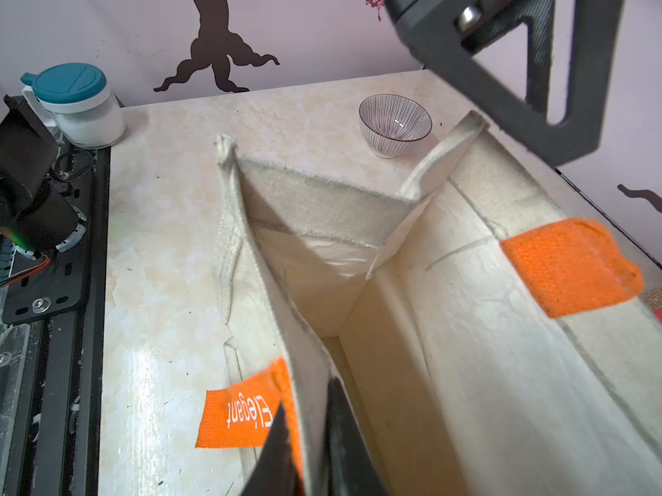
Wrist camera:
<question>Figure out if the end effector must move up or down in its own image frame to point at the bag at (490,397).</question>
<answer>down</answer>
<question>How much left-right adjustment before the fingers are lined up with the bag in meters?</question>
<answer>right: 0.089</answer>
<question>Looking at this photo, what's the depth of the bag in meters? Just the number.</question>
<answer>0.142</answer>
